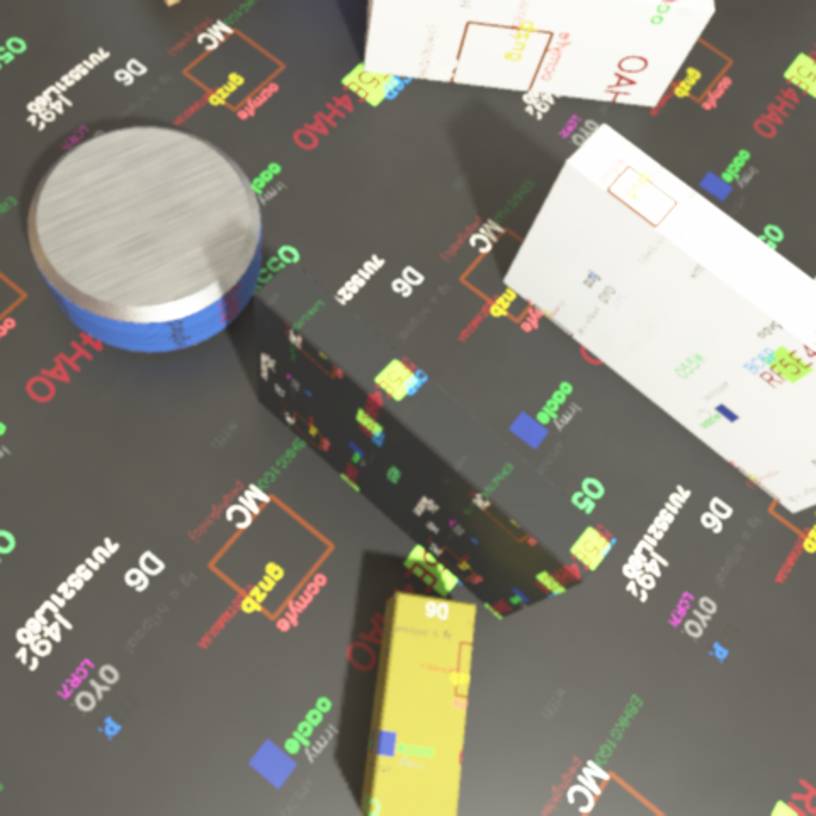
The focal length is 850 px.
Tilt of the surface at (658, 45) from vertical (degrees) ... 0°
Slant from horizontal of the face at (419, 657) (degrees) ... 0°
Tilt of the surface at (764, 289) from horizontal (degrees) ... 0°
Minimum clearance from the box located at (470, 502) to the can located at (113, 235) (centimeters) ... 3 centimeters
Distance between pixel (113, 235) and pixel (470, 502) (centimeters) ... 17 centimeters
